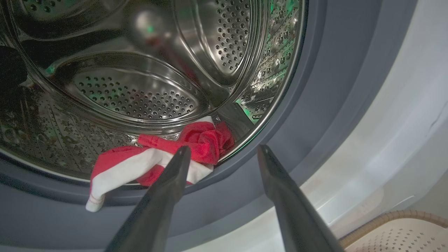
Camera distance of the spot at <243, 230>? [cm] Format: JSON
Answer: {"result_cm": 17.0}
